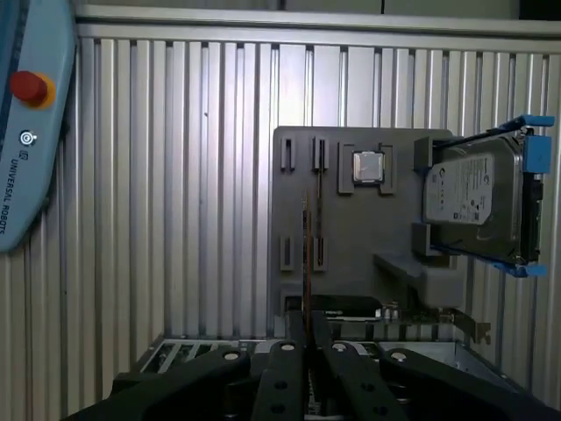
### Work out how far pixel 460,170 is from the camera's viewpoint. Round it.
0.31 m.

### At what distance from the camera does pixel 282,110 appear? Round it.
0.39 m.

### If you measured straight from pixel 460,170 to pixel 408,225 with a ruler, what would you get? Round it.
0.10 m.

